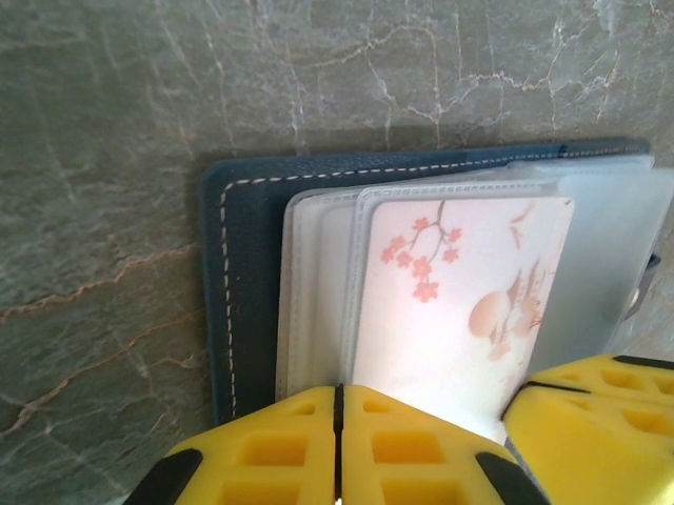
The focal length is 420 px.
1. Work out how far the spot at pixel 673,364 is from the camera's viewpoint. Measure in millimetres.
About 128 millimetres.
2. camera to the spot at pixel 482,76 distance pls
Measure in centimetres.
Somewhere near 9.5 centimetres.
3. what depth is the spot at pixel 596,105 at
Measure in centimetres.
The spot at pixel 596,105 sits about 12.6 centimetres away.
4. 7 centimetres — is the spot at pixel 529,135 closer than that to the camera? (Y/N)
N
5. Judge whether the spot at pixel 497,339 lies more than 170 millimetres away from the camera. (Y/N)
N
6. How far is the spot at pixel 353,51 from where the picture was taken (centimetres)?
It's roughly 7.4 centimetres from the lens.
